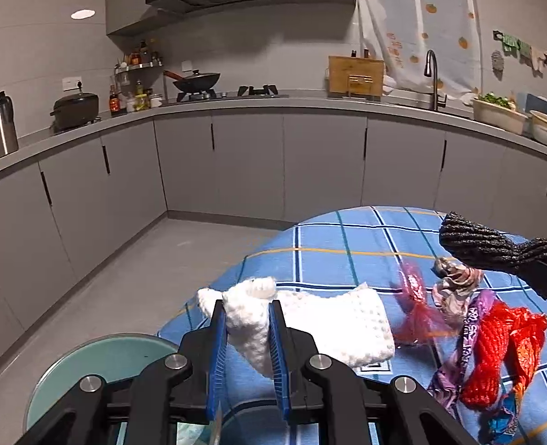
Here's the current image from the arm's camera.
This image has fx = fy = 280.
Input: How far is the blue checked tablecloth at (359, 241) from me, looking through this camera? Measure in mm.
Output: approx. 434 millimetres
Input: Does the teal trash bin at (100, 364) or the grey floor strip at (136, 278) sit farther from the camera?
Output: the grey floor strip
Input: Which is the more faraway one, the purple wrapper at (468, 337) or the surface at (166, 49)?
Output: the surface at (166, 49)
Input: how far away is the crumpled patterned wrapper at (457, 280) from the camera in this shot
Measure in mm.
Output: approx. 326 millimetres
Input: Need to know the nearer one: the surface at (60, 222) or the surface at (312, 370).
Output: the surface at (312, 370)
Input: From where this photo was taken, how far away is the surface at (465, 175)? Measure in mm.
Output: approx. 1238 millimetres
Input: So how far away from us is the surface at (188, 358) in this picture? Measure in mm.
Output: approx. 74 millimetres
